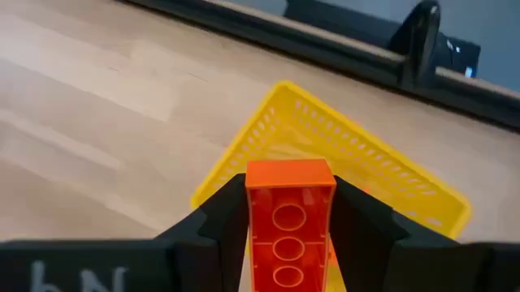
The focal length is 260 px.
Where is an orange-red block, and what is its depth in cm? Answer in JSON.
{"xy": [289, 185], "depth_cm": 9.0}
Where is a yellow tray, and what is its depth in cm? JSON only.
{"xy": [295, 129], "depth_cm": 22.7}
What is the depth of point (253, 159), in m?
0.226
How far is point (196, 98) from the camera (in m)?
0.241
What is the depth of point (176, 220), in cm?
22.7
